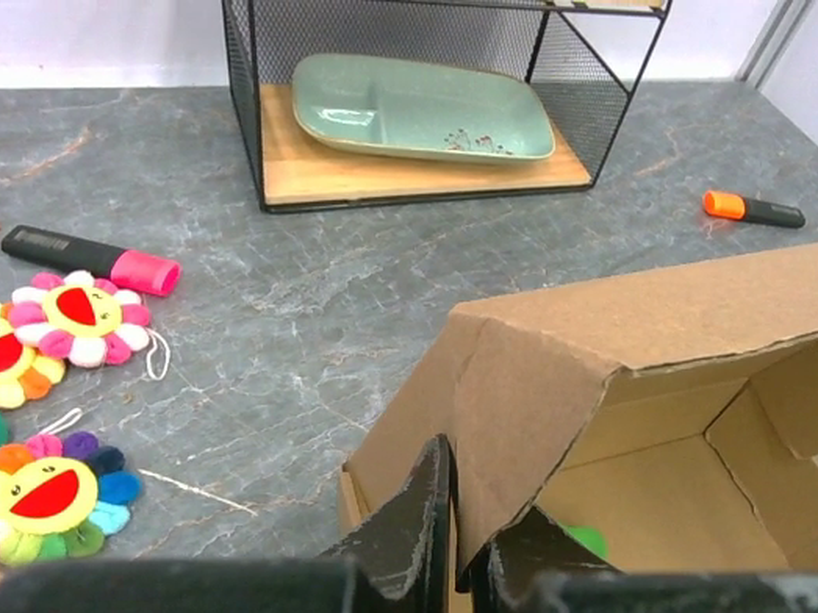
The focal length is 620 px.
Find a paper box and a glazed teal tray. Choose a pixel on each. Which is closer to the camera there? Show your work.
Paper box: pixel (529, 382), depth ≈ 10.4 cm
Glazed teal tray: pixel (358, 102), depth ≈ 52.2 cm
Comparison: 10.4 < 52.2
Closer to the camera: paper box
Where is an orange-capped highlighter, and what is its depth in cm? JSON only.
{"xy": [720, 204], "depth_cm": 57.6}
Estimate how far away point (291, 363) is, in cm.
38.7
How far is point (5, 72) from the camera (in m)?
0.489
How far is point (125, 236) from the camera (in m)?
0.418
